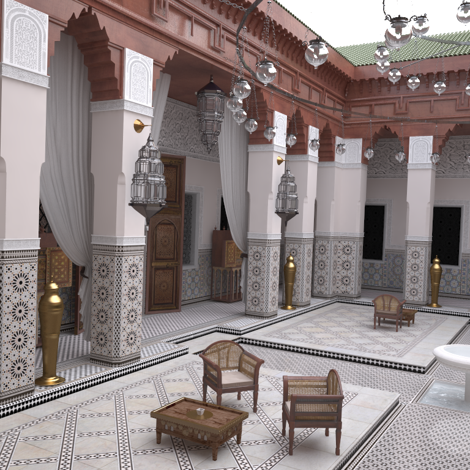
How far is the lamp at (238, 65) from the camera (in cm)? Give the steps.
Endpoints: (245, 24), (240, 103)
Physical size ≈ 34.2 cm
Apparent size = sqrt((245 - 240)^2 + (103 - 24)^2) = 79 px
Focal length ≈ 540 px
Distance from the camera = focal length * physical size / apparent size = 540 * 34.2 / 79 = 233.8 cm
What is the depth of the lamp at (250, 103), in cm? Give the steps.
Endpoints: (252, 77), (251, 133)
Physical size ≈ 34.4 cm
Apparent size = sqrt((252 - 251)^2 + (133 - 77)^2) = 56 px
Distance from the camera = focal length * physical size / apparent size = 540 * 34.4 / 56 = 331.7 cm
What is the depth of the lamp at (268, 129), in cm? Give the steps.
Endpoints: (272, 88), (265, 138)
Physical size ≈ 33.1 cm
Apparent size = sqrt((272 - 265)^2 + (138 - 88)^2) = 50 px
Distance from the camera = focal length * physical size / apparent size = 540 * 33.1 / 50 = 357.5 cm
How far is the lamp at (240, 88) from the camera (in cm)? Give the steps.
Endpoints: (238, 53), (238, 123)
Physical size ≈ 38.9 cm
Apparent size = 123 - 53 = 70 px
Distance from the camera = focal length * physical size / apparent size = 540 * 38.9 / 70 = 300.1 cm
